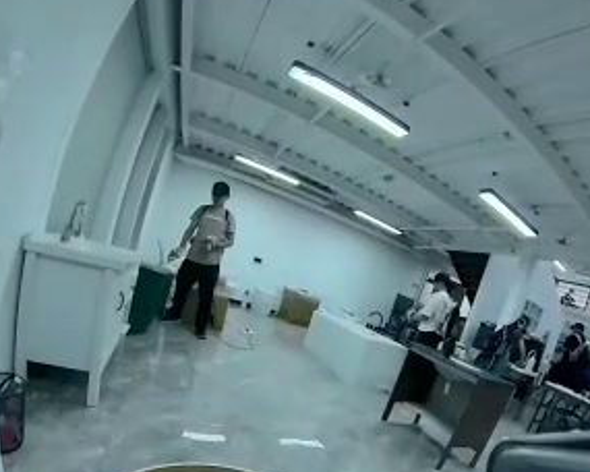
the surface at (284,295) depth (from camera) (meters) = 5.4
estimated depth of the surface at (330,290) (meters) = 5.5
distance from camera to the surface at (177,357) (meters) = 2.3
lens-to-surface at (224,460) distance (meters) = 1.2
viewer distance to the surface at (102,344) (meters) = 1.4
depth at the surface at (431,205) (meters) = 4.9
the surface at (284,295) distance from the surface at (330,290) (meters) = 0.8
